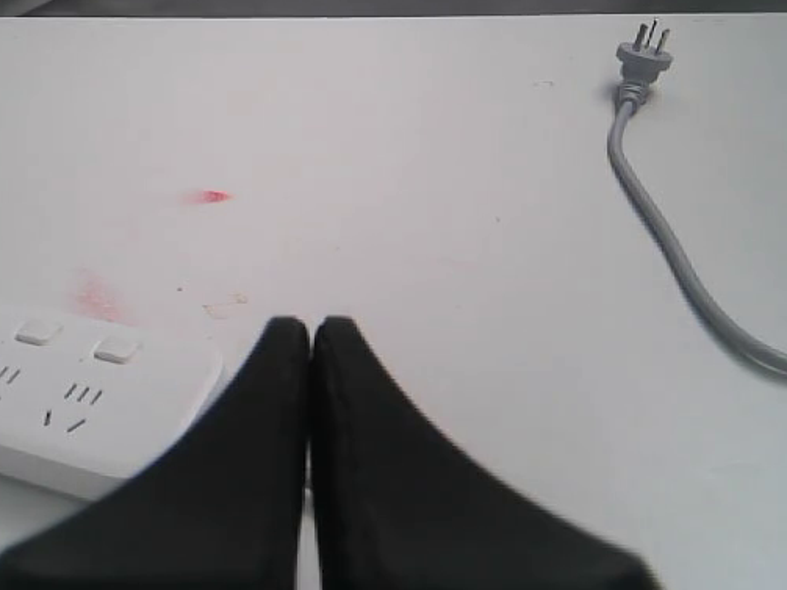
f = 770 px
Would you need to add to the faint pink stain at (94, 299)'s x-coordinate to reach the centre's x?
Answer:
Yes.
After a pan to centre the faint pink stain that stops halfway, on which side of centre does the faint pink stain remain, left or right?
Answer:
Left.
